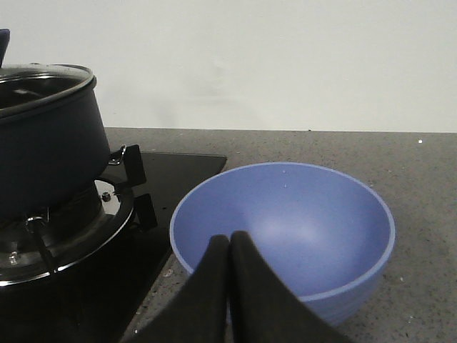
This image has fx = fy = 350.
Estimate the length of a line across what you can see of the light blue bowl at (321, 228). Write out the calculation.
True size ≈ 14.7 cm
Edges: (187, 194), (384, 266)
Size in pixels = √((384 − 187)² + (266 − 194)²) = 210 px
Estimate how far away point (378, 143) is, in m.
0.478
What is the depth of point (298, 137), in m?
0.520
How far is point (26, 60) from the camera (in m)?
0.613
